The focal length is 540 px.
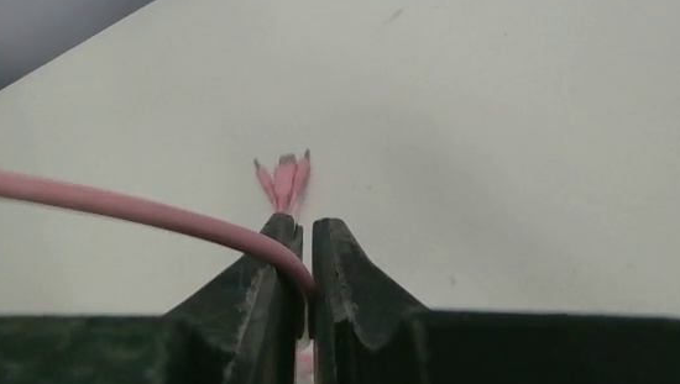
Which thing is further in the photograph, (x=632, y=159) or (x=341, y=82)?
(x=341, y=82)

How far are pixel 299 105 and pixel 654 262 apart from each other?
0.273 m

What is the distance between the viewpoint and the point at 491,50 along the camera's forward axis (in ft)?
1.368

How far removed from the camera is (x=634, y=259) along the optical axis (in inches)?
11.73

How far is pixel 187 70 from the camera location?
20.17 inches

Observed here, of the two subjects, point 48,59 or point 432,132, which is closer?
point 432,132

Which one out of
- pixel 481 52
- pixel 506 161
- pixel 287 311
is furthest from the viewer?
pixel 481 52

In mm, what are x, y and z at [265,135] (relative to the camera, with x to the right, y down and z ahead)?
(-61, -47, 431)

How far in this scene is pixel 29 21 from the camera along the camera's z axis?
0.611 m

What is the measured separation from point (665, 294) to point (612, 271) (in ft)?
0.086

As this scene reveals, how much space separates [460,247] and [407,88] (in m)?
0.147

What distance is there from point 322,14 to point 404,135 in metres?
0.183

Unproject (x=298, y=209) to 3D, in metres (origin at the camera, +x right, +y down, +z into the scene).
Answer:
(-0.030, 0.012, 0.379)

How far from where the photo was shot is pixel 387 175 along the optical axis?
1.230 ft

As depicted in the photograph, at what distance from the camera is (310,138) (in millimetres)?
416

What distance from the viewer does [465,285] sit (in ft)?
1.032

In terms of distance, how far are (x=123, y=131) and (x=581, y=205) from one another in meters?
0.388

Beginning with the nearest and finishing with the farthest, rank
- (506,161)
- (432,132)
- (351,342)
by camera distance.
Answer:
(351,342) → (506,161) → (432,132)

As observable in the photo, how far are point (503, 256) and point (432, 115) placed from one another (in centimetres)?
12.5

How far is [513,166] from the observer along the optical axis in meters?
0.352

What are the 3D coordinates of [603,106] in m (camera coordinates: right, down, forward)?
(0.176, -0.057, 0.360)

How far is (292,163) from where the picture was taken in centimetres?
40.5

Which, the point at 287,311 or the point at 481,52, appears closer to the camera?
the point at 287,311
